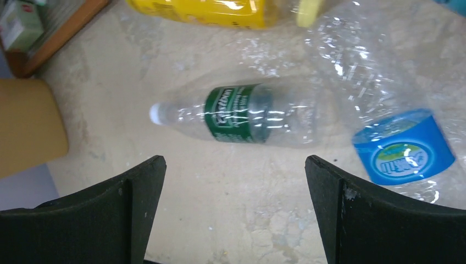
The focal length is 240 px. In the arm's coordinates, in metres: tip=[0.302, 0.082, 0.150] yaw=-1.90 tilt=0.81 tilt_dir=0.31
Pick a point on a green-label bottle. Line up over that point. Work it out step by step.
Green-label bottle: pixel (242, 113)
Spot straight below the gripper: (302, 120)
Offset right in the picture ≈ -0.041 m
Offset up in the picture ≈ 0.015 m
Picture right, in the arm's axes = (cos(yaw), sin(yaw)) = (cos(-1.90), sin(-1.90)) = (-0.323, -0.946)
Picture up, in the arm's axes = (-sin(yaw), cos(yaw)) = (0.946, -0.323)
Move = offset right * picture right + offset up * picture up = -0.041 * (-0.323, -0.946) + 0.015 * (0.946, -0.323) = (0.027, 0.034) m
Goal = tip + move = (0.302, 0.082) + (0.027, 0.034) = (0.329, 0.116) m
Distance to move = sqrt(0.027^2 + 0.034^2) = 0.043 m
Lined up before the move (within 0.02 m)? 0.043 >= 0.02, so no
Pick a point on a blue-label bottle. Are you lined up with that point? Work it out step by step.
Blue-label bottle: pixel (403, 154)
Spot straight below the gripper: (302, 120)
Offset right in the picture ≈ 0.093 m
Offset up in the picture ≈ -0.004 m
Picture right, in the arm's axes = (cos(yaw), sin(yaw)) = (cos(-1.90), sin(-1.90)) = (-0.323, -0.946)
Picture up, in the arm's axes = (-sin(yaw), cos(yaw)) = (0.946, -0.323)
Move = offset right * picture right + offset up * picture up = 0.093 * (-0.323, -0.946) + (-0.004) * (0.946, -0.323) = (-0.034, -0.087) m
Goal = tip + move = (0.302, 0.082) + (-0.034, -0.087) = (0.268, -0.005) m
Distance to move = sqrt((-0.034)^2 + (-0.087)^2) = 0.093 m
Lined up (within 0.02 m)? 0.093 >= 0.02, so no
